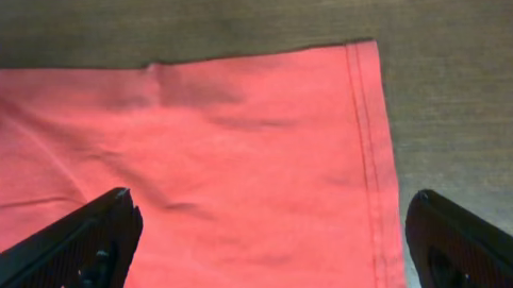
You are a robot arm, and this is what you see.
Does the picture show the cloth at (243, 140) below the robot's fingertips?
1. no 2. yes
1. no
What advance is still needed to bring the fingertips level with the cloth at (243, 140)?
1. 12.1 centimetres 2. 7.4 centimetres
1. 12.1 centimetres
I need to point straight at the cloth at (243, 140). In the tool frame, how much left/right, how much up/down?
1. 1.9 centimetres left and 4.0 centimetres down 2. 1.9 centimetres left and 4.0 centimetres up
1. 1.9 centimetres left and 4.0 centimetres down
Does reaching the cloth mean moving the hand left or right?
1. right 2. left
2. left
